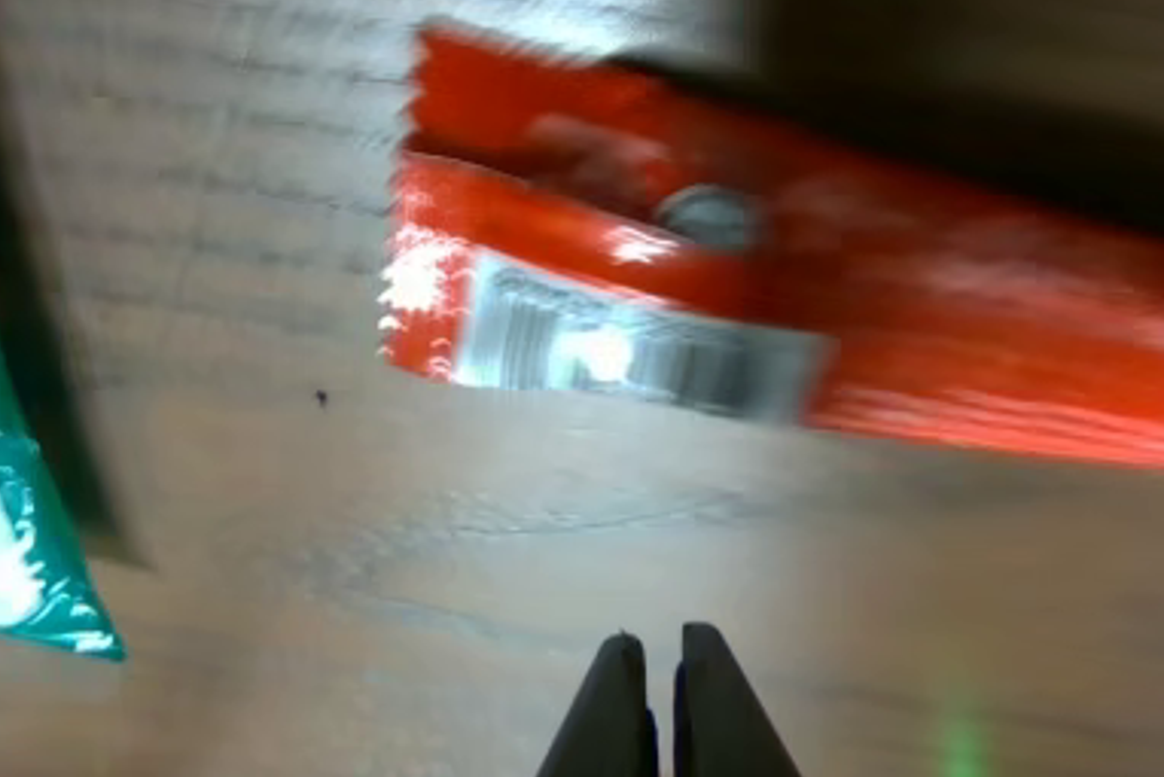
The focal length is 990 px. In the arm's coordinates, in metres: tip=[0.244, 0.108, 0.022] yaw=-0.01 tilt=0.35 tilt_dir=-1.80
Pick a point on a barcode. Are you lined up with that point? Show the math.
Barcode: at (562, 336)
Going straight down, the gripper lands at: (659, 448)
Offset right in the image ≈ -0.008 m
Offset up in the image ≈ 0.029 m
Image right, in the arm's axes = (cos(yaw), sin(yaw)) = (cos(-0.01), sin(-0.01)) = (1.000, -0.010)
Image up, in the arm's axes = (-sin(yaw), cos(yaw)) = (0.010, 1.000)
Move = offset right × image right + offset up × image up = -0.008 × (1.000, -0.010) + 0.029 × (0.010, 1.000) = (-0.008, 0.029) m
Target = tip + move = (0.244, 0.108) + (-0.008, 0.029) = (0.236, 0.137) m
Distance to move = √((-0.008)² + 0.029²) = 0.030 m
Lined up (within 0.02 m)? 0.030 ≥ 0.02, so no
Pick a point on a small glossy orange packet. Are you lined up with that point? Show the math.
Small glossy orange packet: at (656, 251)
Going straight down, the gripper lands at: (659, 448)
Offset right in the image ≈ 0.001 m
Offset up in the image ≈ 0.038 m
Image right, in the arm's axes = (cos(yaw), sin(yaw)) = (cos(-0.01), sin(-0.01)) = (1.000, -0.010)
Image up, in the arm's axes = (-sin(yaw), cos(yaw)) = (0.010, 1.000)
Move = offset right × image right + offset up × image up = 0.001 × (1.000, -0.010) + 0.038 × (0.010, 1.000) = (0.001, 0.038) m
Target = tip + move = (0.244, 0.108) + (0.001, 0.038) = (0.245, 0.146) m
Distance to move = √(0.001² + 0.038²) = 0.038 m
Lined up (within 0.02 m)? 0.038 ≥ 0.02, so no
